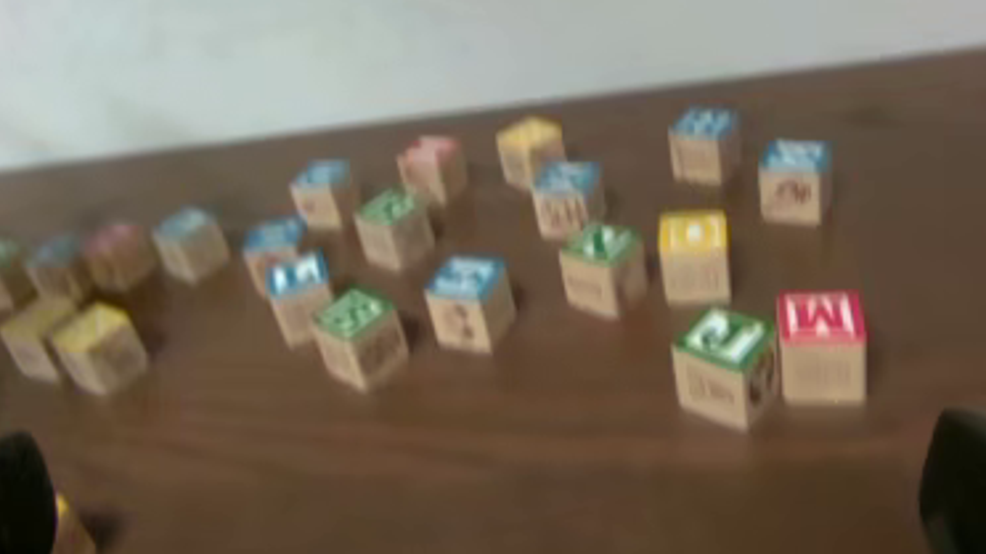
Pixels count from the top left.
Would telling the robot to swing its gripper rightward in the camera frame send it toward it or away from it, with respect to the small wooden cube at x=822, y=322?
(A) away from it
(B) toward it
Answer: B
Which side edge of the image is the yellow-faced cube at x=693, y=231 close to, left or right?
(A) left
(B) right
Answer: B
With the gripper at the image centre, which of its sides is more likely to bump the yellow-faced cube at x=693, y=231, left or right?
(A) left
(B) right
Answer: B
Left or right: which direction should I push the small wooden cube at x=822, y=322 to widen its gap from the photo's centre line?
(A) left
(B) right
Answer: B
